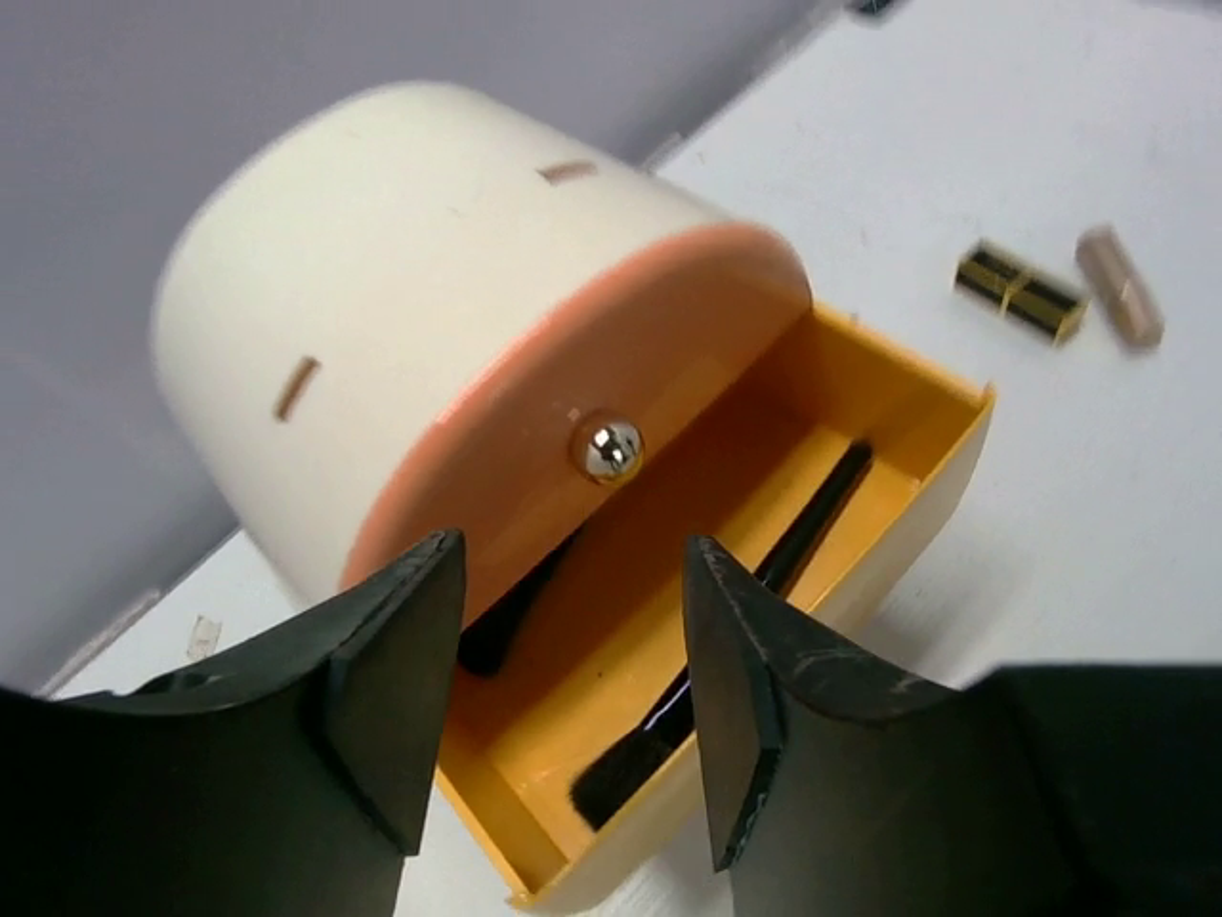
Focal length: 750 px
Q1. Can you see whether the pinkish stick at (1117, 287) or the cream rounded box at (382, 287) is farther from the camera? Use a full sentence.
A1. In this photo, of the pinkish stick at (1117, 287) and the cream rounded box at (382, 287), the more distant one is the pinkish stick.

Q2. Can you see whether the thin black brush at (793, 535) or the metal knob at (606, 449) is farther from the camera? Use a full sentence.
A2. In this photo, of the thin black brush at (793, 535) and the metal knob at (606, 449), the more distant one is the thin black brush.

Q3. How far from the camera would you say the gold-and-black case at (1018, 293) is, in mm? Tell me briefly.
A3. The depth of the gold-and-black case at (1018, 293) is 444 mm.

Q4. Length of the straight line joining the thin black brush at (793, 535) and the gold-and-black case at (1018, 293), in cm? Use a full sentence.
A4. A string stretched from the thin black brush at (793, 535) to the gold-and-black case at (1018, 293) would measure 26.5 cm.

